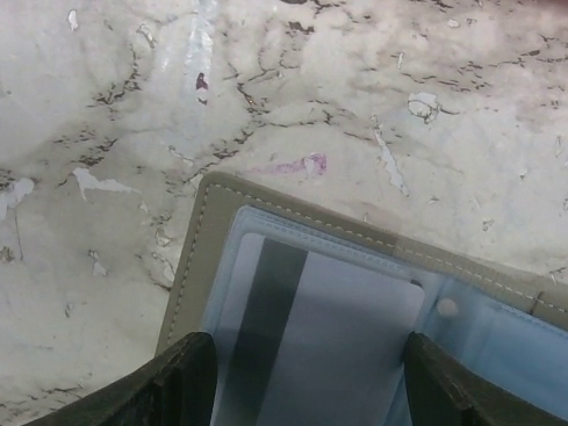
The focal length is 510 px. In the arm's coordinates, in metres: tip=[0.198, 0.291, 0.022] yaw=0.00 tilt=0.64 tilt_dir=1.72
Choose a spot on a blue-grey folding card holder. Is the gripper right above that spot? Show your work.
Blue-grey folding card holder: pixel (308, 289)
Spot straight below the gripper: (311, 340)
Error right in the picture: about -0.001 m
Error up in the picture: about 0.016 m
Picture right, in the arm's axes = (cos(yaw), sin(yaw)) = (cos(0.00), sin(0.00)) = (1.000, 0.000)
Picture up, in the arm's axes = (-sin(yaw), cos(yaw)) = (0.000, 1.000)
Move = error right * picture right + error up * picture up = -0.001 * (1.000, 0.000) + 0.016 * (0.000, 1.000) = (-0.001, 0.016) m
Goal = tip + move = (0.198, 0.291) + (-0.001, 0.016) = (0.197, 0.307) m
Length of the move = sqrt((-0.001)^2 + 0.016^2) = 0.016 m
Lined up (within 0.02 m)? 0.016 < 0.02, so yes
